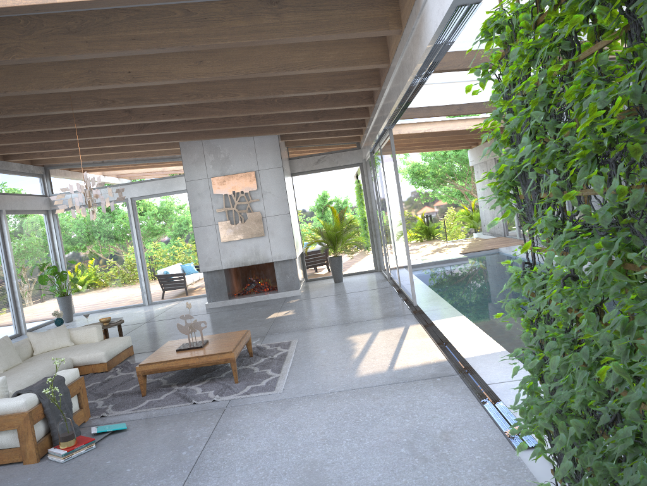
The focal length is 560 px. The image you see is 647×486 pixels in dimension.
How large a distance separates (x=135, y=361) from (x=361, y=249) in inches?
281

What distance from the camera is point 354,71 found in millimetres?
7329

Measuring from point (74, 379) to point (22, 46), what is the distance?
309 cm

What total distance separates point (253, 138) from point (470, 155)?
36.2 feet

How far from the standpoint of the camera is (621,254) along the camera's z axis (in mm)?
1683

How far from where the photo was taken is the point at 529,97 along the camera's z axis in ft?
7.08

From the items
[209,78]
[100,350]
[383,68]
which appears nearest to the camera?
[209,78]

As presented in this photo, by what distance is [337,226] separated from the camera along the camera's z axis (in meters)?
12.5

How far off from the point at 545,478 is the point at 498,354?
2.45 m

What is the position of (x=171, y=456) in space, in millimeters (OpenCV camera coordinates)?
(-1140, 1600, 4205)

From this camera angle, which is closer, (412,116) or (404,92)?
(404,92)

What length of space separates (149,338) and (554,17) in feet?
28.3

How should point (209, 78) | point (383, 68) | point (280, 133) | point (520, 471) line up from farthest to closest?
point (280, 133) → point (383, 68) → point (209, 78) → point (520, 471)

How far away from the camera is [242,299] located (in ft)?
38.4

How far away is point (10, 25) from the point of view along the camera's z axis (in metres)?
5.05

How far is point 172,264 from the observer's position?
13872mm

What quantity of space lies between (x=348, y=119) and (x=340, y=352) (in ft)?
15.6

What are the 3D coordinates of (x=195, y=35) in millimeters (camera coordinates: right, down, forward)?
(-1147, -1855, 5024)

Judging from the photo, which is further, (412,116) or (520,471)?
(412,116)

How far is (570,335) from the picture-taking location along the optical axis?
2119 mm

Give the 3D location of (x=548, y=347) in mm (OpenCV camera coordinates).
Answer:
(865, 400, 2158)

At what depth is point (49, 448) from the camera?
4668mm

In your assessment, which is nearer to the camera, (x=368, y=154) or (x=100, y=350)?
(x=100, y=350)
